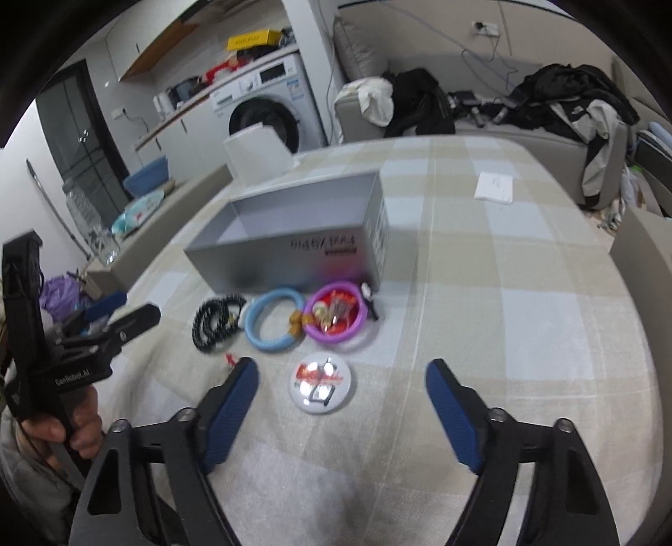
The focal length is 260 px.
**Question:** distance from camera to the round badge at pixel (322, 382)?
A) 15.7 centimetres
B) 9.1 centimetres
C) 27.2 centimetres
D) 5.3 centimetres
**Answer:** A) 15.7 centimetres

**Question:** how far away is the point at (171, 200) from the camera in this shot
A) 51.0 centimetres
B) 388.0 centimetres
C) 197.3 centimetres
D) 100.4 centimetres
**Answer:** A) 51.0 centimetres

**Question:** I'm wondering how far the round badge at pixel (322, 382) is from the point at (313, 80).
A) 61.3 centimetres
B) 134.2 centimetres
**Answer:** B) 134.2 centimetres

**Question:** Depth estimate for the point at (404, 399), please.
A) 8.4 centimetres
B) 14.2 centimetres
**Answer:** B) 14.2 centimetres

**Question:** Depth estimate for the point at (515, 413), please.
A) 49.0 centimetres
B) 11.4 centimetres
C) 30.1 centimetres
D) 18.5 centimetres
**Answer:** B) 11.4 centimetres

